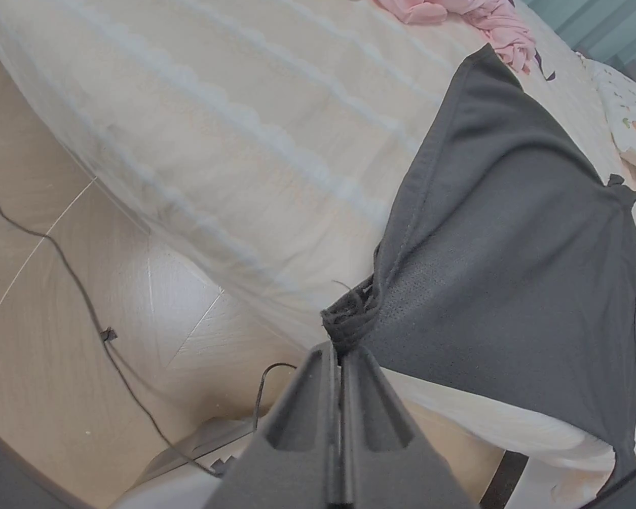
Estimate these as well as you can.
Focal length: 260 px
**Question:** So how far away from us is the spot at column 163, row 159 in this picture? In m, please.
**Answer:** 0.152 meters

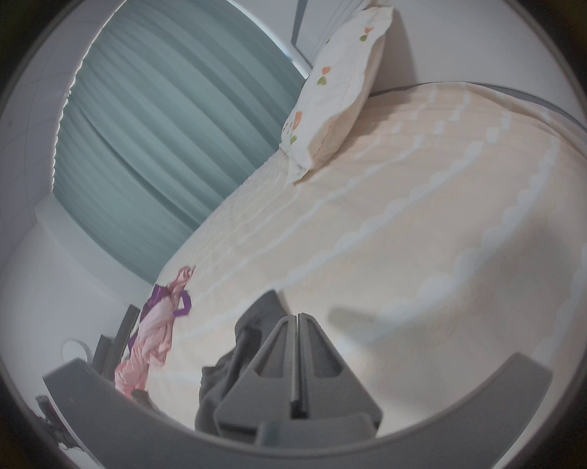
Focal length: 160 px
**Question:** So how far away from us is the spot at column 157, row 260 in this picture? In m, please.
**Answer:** 1.637 meters

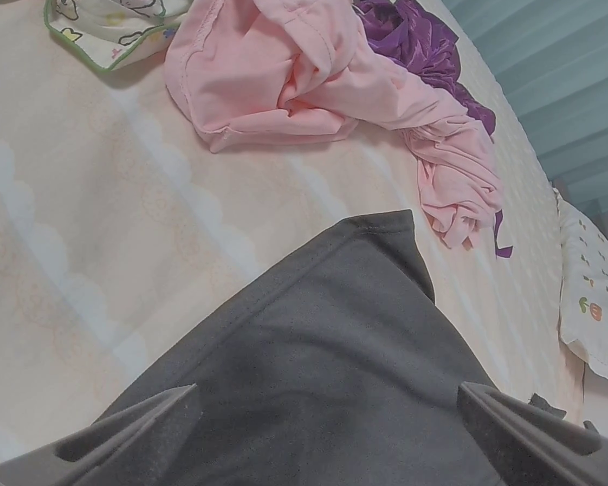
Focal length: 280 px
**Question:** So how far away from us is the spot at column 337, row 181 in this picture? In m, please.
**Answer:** 0.209 meters

